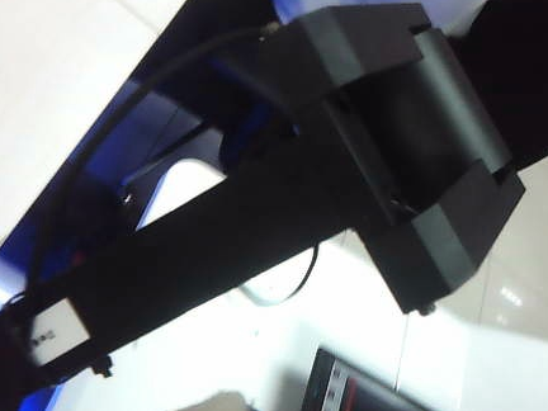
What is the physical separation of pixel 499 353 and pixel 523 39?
0.48m

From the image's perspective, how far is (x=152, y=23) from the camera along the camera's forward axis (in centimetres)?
61.4

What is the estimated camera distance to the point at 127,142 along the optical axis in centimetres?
136.4

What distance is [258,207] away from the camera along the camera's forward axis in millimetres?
198

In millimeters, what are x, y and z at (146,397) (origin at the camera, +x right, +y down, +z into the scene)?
(-110, 166, 508)

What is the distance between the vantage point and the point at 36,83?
52.4 cm

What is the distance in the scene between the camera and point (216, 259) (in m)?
0.20

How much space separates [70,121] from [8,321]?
341 millimetres

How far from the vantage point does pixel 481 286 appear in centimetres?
227.8

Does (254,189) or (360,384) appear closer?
(254,189)

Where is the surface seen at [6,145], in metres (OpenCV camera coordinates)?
(-0.226, -0.051, 0.494)

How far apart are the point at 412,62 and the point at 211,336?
1.321ft

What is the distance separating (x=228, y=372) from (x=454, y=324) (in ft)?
1.15

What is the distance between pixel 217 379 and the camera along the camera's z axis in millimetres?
551

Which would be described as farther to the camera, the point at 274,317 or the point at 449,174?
the point at 274,317

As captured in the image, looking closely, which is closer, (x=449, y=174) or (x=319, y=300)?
(x=449, y=174)

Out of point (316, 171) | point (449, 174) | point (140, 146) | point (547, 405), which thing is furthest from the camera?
point (140, 146)

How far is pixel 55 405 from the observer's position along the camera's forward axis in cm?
46.5

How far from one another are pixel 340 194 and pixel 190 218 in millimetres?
54

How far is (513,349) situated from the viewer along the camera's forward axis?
74.7cm

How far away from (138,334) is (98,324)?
16 mm

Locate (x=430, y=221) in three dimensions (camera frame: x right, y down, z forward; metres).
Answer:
(0.051, 0.005, 0.186)

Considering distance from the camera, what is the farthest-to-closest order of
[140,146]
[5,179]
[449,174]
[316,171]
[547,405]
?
1. [140,146]
2. [547,405]
3. [5,179]
4. [449,174]
5. [316,171]
